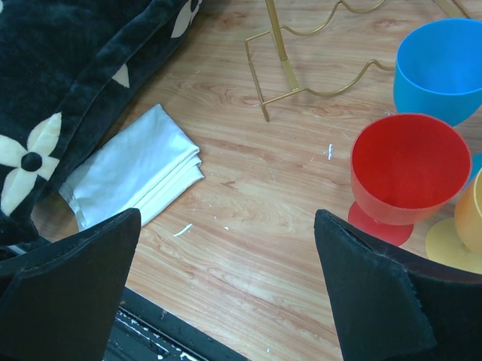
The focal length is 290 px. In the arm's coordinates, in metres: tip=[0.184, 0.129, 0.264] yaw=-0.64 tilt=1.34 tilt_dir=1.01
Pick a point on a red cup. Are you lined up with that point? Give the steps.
Red cup: pixel (412, 161)
Spot straight below the gripper: (297, 280)
Gap right in the image ≈ 0.132 m
Gap up in the image ≈ 0.089 m
Image right, in the arm's axes = (cos(yaw), sin(yaw)) = (cos(-0.64), sin(-0.64)) = (0.802, -0.597)
Image up, in the arm's axes = (-sin(yaw), cos(yaw)) = (0.597, 0.802)
Move = gap right × image right + gap up × image up = 0.132 × (0.802, -0.597) + 0.089 × (0.597, 0.802) = (0.159, -0.007) m
Goal = tip + move = (0.184, 0.129) + (0.159, -0.007) = (0.343, 0.122) m
Distance to move = √(0.159² + (-0.007)²) = 0.159 m
Lined up (within 0.02 m)? 0.159 ≥ 0.02, so no
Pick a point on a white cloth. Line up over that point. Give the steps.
White cloth: pixel (147, 165)
Spot straight below the gripper: (297, 280)
Gap right in the image ≈ -0.239 m
Gap up in the image ≈ 0.196 m
Image right, in the arm's axes = (cos(yaw), sin(yaw)) = (cos(-0.64), sin(-0.64)) = (0.802, -0.597)
Image up, in the arm's axes = (-sin(yaw), cos(yaw)) = (0.597, 0.802)
Move = gap right × image right + gap up × image up = -0.239 × (0.802, -0.597) + 0.196 × (0.597, 0.802) = (-0.075, 0.300) m
Goal = tip + move = (0.184, 0.129) + (-0.075, 0.300) = (0.109, 0.429) m
Distance to move = √((-0.075)² + 0.300²) = 0.309 m
Already lined up (within 0.02 m)? 0.309 ≥ 0.02, so no
